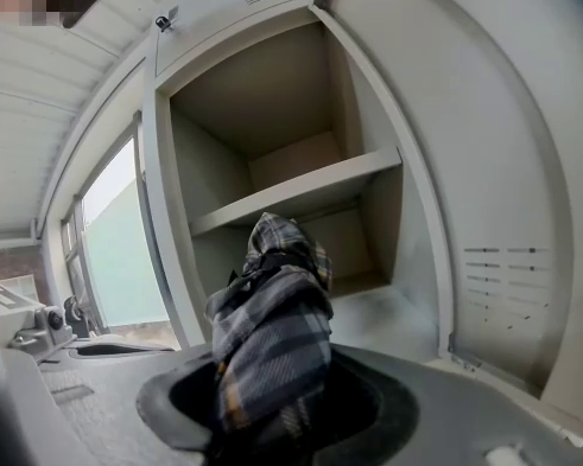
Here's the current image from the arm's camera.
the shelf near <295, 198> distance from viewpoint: 22.3 centimeters.
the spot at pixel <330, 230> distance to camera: 55.0 centimeters.
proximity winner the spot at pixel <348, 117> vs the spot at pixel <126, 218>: The spot at pixel <348, 117>.
